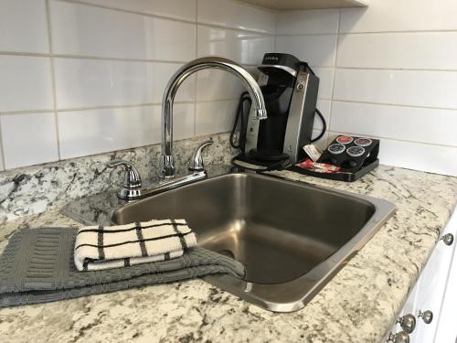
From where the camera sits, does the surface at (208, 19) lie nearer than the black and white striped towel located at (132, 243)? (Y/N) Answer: N
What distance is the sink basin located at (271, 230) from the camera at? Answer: 135.4 cm
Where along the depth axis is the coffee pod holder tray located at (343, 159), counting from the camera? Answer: 141.6 cm
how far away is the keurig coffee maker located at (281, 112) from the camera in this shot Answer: 146.5 cm
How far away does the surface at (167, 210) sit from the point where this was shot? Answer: 123.9 cm
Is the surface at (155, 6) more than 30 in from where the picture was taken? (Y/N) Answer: Y
